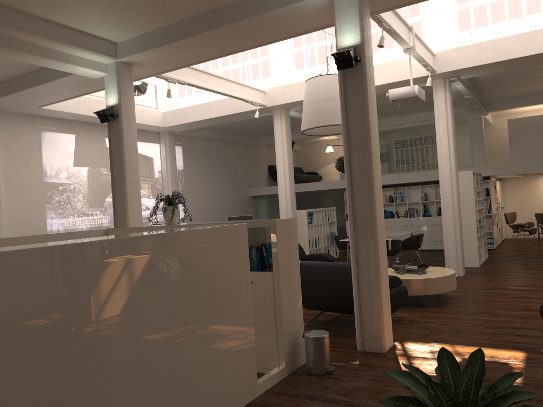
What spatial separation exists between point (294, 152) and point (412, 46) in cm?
1639

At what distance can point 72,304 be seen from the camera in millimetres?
3283

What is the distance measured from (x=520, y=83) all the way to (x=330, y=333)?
11.3m

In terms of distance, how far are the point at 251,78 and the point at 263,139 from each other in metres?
6.87

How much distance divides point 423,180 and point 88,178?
11.7 m

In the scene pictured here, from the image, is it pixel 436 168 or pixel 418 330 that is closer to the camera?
pixel 418 330

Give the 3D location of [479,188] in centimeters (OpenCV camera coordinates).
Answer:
(633, -44, 1431)

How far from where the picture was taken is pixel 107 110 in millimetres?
8653

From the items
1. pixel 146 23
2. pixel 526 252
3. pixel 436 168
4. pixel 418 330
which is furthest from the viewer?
pixel 436 168

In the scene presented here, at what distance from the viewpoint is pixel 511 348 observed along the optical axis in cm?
616

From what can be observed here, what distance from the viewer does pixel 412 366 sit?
355cm

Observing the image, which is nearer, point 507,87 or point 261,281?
point 261,281

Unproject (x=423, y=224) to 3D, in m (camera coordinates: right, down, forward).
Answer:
(5.83, 0.80, 17.97)

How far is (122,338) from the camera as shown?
11.9 feet

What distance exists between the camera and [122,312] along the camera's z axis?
12.0 ft

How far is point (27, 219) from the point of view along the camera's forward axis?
1245cm

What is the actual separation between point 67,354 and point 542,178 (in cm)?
2099

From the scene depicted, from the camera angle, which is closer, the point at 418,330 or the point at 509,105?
the point at 418,330

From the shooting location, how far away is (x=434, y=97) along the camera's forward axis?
39.4 feet

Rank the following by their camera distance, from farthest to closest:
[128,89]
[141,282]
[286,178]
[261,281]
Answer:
[286,178] > [128,89] > [261,281] > [141,282]

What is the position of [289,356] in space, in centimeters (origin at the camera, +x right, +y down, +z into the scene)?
(23, 190, 583)

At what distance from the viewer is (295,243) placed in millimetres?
6130

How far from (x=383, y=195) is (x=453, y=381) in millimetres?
15990
